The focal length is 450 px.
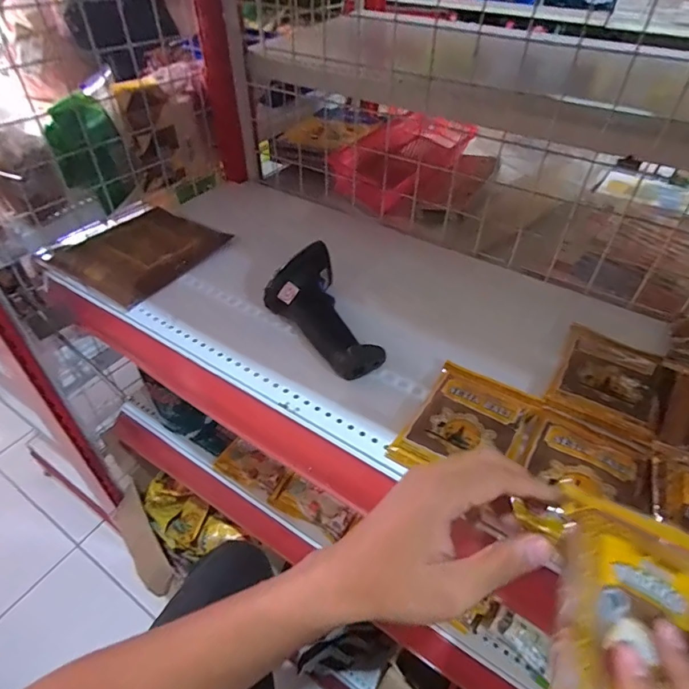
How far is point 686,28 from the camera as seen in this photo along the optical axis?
127.1 centimetres

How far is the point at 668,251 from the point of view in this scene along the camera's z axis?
656mm

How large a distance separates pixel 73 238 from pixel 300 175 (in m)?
0.35

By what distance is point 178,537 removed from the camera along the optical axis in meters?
0.81

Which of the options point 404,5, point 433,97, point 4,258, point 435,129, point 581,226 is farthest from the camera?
point 404,5

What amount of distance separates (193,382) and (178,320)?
263 millimetres

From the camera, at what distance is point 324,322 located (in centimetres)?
46.8

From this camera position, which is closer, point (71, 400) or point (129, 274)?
point (129, 274)

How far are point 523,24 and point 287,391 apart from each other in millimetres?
1642

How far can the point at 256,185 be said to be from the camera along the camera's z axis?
30.54 inches

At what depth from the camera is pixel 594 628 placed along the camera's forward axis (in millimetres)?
219

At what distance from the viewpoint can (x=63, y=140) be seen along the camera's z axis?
56.4cm

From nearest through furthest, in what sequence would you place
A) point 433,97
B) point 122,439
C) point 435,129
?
point 433,97, point 122,439, point 435,129

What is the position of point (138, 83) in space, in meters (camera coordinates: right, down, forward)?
(-0.279, -0.353, 0.611)

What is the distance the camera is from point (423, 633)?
1.847 ft

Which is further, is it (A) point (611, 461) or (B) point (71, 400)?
(B) point (71, 400)

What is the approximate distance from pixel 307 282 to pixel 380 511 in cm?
28.8

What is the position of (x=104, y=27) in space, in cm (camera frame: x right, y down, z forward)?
(-29.5, -38.9, 55.4)

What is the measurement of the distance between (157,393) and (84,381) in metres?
0.16

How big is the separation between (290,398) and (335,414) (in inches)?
1.83

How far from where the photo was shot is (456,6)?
1.54 metres

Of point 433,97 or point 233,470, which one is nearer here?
point 433,97

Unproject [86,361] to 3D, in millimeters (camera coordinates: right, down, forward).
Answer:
(-430, 28, 755)
